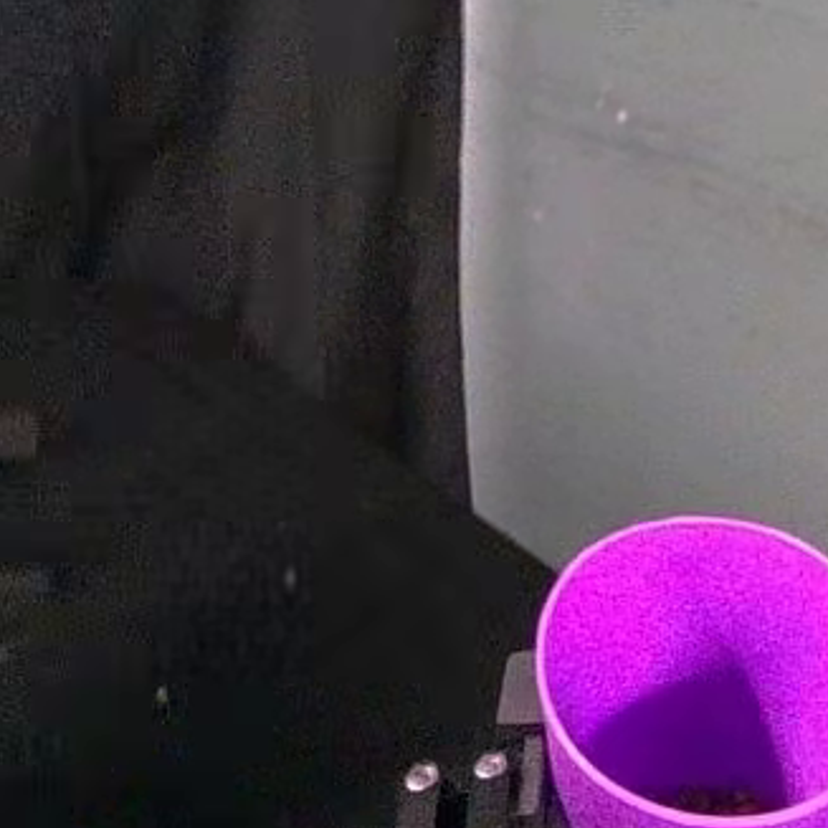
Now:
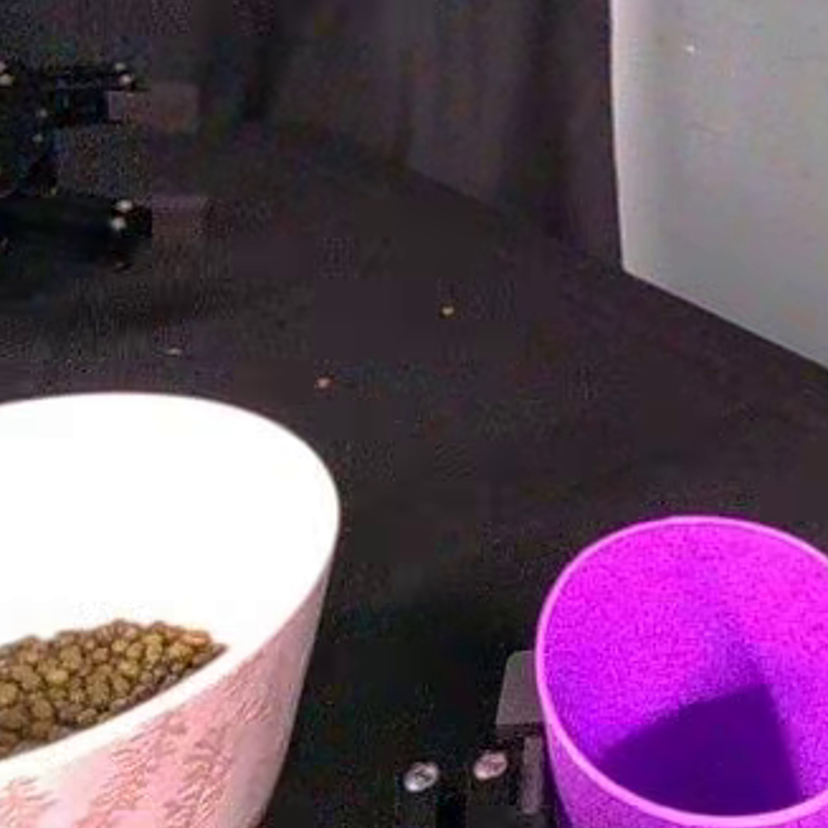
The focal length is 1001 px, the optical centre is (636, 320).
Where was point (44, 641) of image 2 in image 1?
out of view
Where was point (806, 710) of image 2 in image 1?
moved
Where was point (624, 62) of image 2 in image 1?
[473, 215]
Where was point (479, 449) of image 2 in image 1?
[313, 771]
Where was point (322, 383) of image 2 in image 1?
[154, 684]
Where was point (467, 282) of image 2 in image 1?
[306, 531]
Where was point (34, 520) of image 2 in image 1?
out of view
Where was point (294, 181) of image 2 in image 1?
[128, 378]
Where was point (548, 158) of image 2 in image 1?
[394, 316]
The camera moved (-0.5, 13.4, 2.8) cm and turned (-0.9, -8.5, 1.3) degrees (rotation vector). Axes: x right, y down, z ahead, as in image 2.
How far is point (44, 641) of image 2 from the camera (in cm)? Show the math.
In image 1: out of view, so can't triangulate
Estimated depth ≈ 26.1 cm
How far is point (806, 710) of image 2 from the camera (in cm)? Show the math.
In image 1: it moved, so can't triangulate
Estimated depth ≈ 15.7 cm
